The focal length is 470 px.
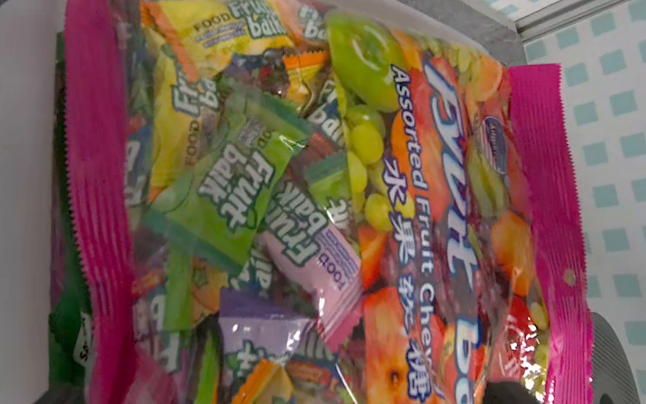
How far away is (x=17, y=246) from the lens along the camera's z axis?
0.123 m

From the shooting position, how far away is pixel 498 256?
0.720 ft

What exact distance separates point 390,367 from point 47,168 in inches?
4.50

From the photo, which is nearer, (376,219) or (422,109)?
(376,219)

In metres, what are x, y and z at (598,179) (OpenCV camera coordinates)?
(0.412, -0.037, 0.755)

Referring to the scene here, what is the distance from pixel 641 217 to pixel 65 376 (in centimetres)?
78.3

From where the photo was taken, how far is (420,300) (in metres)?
0.161

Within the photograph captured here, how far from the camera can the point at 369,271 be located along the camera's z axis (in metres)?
0.144

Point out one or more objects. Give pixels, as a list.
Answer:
- green bag (66,323)

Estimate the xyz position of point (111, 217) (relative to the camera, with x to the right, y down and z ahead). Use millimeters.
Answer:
(-54, 3, 115)

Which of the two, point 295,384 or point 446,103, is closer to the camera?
point 295,384

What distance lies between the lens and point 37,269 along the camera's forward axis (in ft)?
0.416

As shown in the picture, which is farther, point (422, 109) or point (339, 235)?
point (422, 109)

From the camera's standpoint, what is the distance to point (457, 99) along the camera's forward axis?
0.214 metres

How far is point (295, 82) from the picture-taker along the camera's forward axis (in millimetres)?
146

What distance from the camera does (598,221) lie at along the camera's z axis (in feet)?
2.480

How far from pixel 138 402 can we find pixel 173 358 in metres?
0.012

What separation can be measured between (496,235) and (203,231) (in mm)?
149
